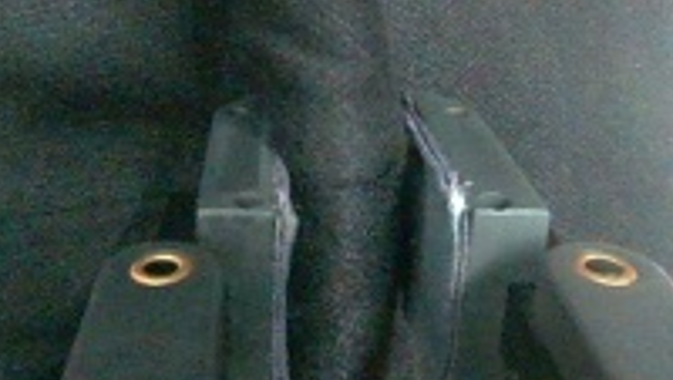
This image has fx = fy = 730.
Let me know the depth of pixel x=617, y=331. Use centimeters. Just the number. 6.7
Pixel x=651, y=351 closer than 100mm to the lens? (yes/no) yes
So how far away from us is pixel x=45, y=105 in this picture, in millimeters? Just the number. 111
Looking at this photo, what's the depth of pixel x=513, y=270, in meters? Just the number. 0.082
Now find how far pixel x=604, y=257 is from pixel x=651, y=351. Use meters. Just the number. 0.015
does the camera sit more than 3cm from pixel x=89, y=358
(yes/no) yes
